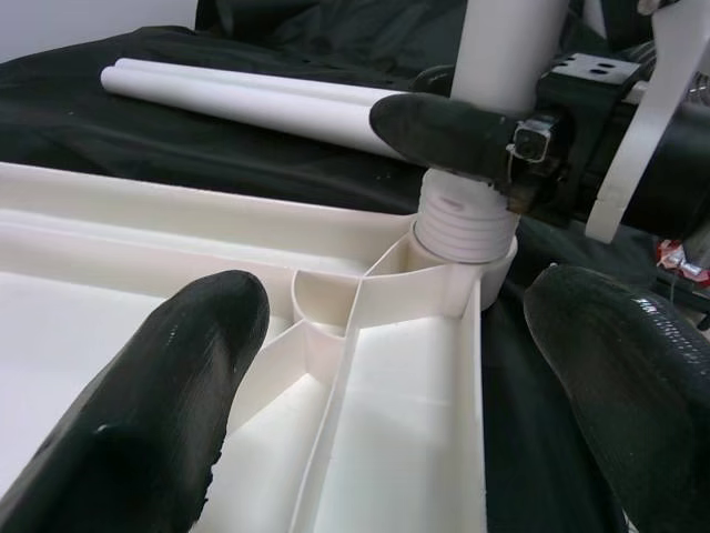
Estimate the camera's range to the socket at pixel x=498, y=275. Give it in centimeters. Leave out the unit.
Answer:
23.7
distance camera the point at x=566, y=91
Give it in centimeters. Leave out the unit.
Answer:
15.2
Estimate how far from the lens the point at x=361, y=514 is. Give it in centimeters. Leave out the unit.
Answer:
16.1
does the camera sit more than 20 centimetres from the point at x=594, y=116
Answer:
Nope
